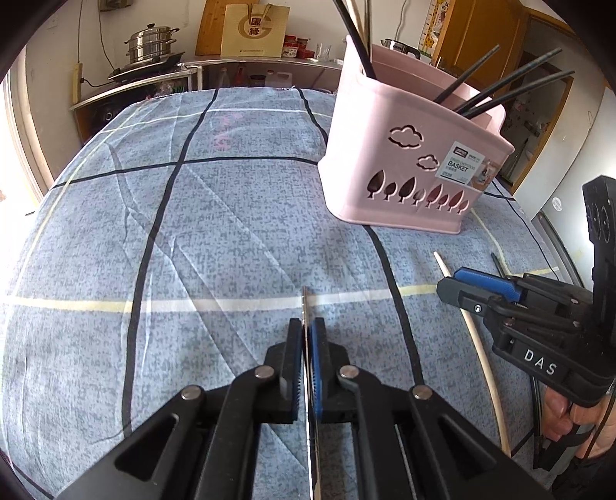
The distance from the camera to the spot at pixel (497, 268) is 19cm.
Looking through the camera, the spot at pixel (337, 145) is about 18cm away.
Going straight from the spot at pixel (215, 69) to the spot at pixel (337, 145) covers 132cm.
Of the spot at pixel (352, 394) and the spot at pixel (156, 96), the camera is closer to the spot at pixel (352, 394).
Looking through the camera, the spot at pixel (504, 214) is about 26cm away.
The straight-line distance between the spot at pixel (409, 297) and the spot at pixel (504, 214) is 28cm.
